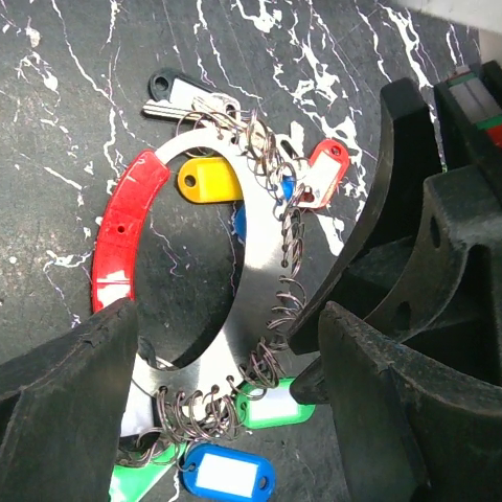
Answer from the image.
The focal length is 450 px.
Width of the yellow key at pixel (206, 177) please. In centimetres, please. 3.0 cm or so.
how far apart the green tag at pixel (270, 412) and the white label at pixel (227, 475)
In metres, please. That's roughly 0.034 m.
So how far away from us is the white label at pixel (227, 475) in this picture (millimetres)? Close to 203 mm.
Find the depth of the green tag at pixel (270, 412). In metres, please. Close to 0.216 m.
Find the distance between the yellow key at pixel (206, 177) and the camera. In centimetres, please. That's 22.3 cm.
